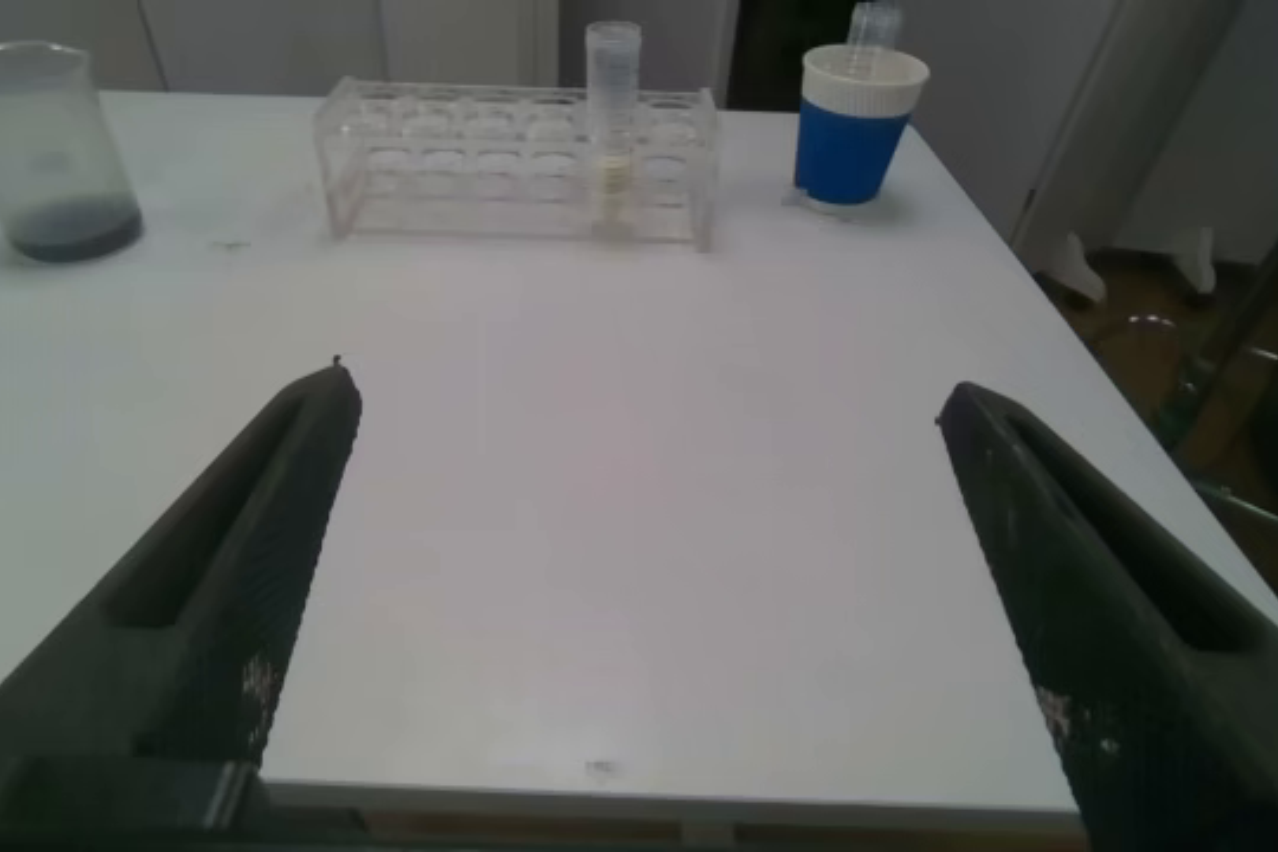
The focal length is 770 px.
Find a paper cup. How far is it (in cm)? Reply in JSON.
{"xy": [857, 110], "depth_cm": 47.3}
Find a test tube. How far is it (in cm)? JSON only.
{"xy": [609, 190], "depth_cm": 46.5}
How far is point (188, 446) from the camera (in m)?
0.342
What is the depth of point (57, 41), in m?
1.270
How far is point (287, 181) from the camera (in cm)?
54.1
